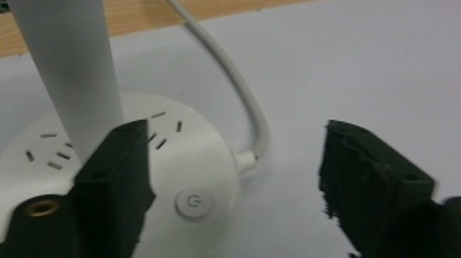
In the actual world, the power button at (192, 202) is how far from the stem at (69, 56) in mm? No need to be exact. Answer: 82 mm
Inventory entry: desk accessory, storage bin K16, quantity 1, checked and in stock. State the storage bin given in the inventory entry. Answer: Bin K16
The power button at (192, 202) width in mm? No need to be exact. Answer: 16 mm
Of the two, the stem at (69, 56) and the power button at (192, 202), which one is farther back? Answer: The power button
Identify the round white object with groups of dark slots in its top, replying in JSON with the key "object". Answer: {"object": "power strip"}
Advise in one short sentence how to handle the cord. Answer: Move it gently without tugging or sharply bending it where it joins the base.
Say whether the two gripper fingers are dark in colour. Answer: Yes, they're dark.
